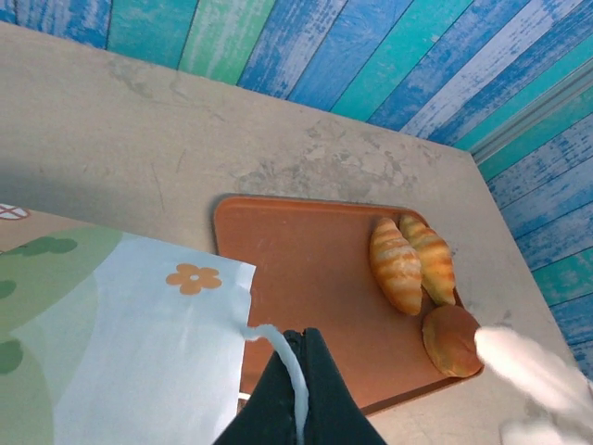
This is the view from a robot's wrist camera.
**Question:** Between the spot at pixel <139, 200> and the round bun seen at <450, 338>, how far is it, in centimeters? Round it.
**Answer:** about 41 cm

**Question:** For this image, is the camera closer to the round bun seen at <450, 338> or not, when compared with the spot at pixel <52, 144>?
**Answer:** no

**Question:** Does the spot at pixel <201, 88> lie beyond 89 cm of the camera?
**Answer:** no

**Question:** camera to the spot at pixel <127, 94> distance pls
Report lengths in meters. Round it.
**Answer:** about 0.45 m

